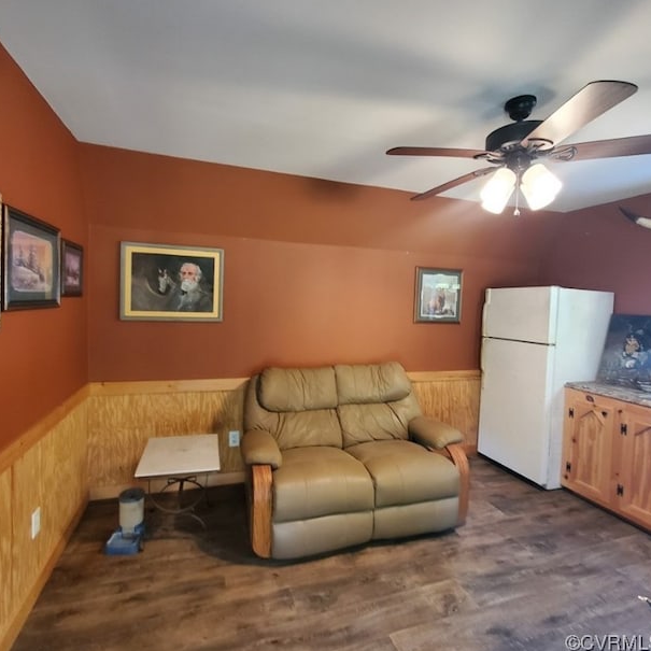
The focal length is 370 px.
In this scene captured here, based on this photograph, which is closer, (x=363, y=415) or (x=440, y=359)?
(x=363, y=415)

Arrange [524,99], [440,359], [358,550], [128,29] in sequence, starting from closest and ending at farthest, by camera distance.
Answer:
[128,29]
[524,99]
[358,550]
[440,359]

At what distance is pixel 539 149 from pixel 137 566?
2940mm

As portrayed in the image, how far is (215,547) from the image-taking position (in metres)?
2.31

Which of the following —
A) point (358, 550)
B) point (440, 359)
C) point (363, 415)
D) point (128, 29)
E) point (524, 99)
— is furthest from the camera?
point (440, 359)

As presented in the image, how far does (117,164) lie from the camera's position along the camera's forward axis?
237 cm

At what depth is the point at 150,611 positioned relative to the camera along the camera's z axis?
1.81 metres

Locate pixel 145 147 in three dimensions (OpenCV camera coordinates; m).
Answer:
(-1.13, -1.12, 2.31)

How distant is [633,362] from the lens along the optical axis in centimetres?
302

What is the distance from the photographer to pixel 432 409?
3.68m

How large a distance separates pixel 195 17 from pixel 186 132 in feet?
2.95

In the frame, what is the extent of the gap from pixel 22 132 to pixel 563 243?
4.25 meters

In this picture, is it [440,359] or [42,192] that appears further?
[440,359]

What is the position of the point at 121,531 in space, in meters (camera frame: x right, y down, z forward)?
(-1.25, 1.25, 2.28)

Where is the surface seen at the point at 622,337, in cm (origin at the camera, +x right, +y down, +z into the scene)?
(246, 10, 313)

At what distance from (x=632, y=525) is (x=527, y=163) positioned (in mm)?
2646

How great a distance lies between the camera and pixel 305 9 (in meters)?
1.21

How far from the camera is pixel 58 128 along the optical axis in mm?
1961

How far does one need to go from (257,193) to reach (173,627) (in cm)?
256

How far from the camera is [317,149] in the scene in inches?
89.7

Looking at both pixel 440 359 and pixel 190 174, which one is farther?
pixel 440 359

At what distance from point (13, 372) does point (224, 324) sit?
1512 millimetres

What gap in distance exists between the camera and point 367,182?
285 cm
